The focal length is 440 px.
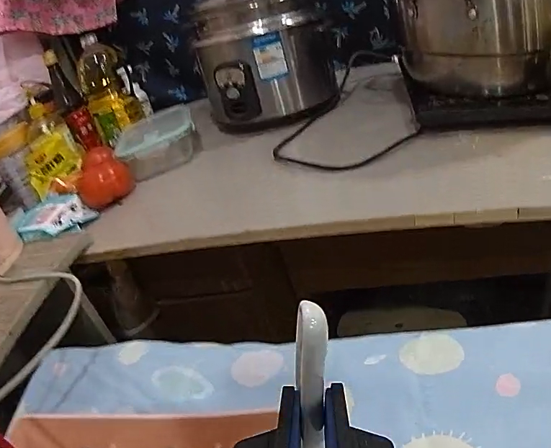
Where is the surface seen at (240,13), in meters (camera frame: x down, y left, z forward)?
(-0.353, 0.064, 0.686)

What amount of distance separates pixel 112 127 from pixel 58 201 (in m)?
0.236

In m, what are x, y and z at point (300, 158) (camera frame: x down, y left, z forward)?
(-0.098, -0.036, 0.656)

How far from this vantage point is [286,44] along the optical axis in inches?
27.70

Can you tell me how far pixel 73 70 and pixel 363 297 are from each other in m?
0.839

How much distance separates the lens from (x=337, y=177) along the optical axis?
1.889ft

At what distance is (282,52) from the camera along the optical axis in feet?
2.321

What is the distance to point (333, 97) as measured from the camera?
2.659ft

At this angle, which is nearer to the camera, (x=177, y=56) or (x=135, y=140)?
(x=135, y=140)

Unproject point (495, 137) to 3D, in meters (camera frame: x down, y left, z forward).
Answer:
(-0.130, -0.305, 0.568)

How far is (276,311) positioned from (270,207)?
264 mm

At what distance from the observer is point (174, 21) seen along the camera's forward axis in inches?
39.29

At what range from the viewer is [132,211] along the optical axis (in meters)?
0.671

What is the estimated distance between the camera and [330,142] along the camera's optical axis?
26.64 inches

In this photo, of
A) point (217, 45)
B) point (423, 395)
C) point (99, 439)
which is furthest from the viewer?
point (217, 45)

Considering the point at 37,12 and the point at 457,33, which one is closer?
the point at 457,33

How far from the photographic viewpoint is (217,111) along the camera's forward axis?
79.7 centimetres

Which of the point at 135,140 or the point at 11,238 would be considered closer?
the point at 11,238

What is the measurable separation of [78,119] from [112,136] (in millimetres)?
100

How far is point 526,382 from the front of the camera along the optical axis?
0.283 m

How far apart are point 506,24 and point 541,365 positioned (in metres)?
0.455

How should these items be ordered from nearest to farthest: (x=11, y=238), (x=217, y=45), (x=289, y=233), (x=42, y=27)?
(x=289, y=233) → (x=11, y=238) → (x=217, y=45) → (x=42, y=27)

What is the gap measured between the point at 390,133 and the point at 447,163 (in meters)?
0.136
